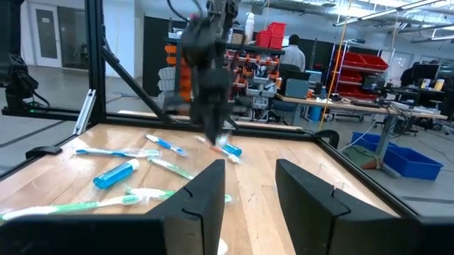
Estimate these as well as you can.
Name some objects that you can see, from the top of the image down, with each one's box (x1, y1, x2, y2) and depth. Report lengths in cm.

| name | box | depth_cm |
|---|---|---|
| white bottle | [245, 12, 255, 44] | 236.5 |
| red plastic bin | [267, 22, 287, 37] | 223.6 |
| red plastic bin | [255, 30, 272, 47] | 227.7 |
| red plastic bin | [269, 35, 284, 50] | 226.3 |
| red plastic bin | [340, 52, 367, 67] | 438.3 |
| red plastic bin | [360, 55, 388, 71] | 438.1 |
| computer monitor | [412, 64, 439, 82] | 410.3 |
| blue plastic bin | [350, 132, 398, 152] | 298.5 |
| blue toothbrush | [145, 135, 187, 157] | 59.1 |
| blue plastic bin | [384, 147, 443, 180] | 253.1 |
| blue toothbrush | [76, 148, 160, 158] | 54.5 |
| blue bottle | [93, 159, 140, 189] | 40.9 |
| green toothbrush | [126, 187, 232, 203] | 39.9 |
| green toothbrush | [0, 195, 144, 222] | 36.8 |

